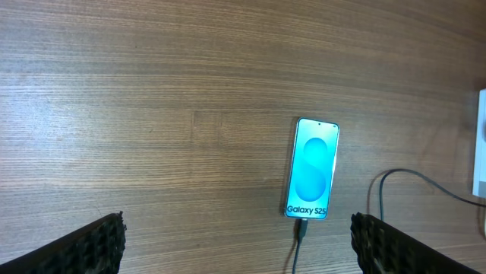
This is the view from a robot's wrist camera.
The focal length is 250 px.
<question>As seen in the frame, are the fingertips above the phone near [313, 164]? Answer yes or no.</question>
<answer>No.</answer>
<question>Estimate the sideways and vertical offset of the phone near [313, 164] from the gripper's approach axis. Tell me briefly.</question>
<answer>Go 104 mm right and 124 mm down.</answer>
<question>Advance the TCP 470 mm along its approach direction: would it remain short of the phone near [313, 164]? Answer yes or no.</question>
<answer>No.</answer>
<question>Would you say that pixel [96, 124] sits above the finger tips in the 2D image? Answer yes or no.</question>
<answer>Yes.</answer>
